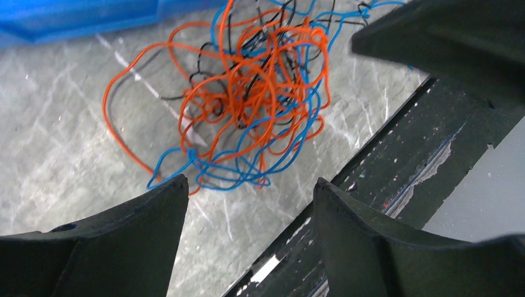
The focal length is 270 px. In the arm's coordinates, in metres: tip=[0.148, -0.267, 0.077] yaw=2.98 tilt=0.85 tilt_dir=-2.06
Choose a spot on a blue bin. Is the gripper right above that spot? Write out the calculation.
Blue bin: at (37, 21)
Going straight down, the gripper lands at: (225, 164)
Error right in the image ≈ -0.100 m
Error up in the image ≈ 0.078 m
Image right, in the arm's axes = (cos(yaw), sin(yaw)) = (cos(2.98), sin(2.98)) = (-0.987, 0.161)
Image up, in the arm's axes = (-sin(yaw), cos(yaw)) = (-0.161, -0.987)
Move = error right · image right + error up · image up = -0.100 · (-0.987, 0.161) + 0.078 · (-0.161, -0.987) = (0.086, -0.093) m
Goal = tip + move = (0.148, -0.267) + (0.086, -0.093) = (0.234, -0.360) m
Length of the move = √(0.086² + (-0.093)²) = 0.127 m
Lined up (within 0.02 m)? 0.127 ≥ 0.02, so no
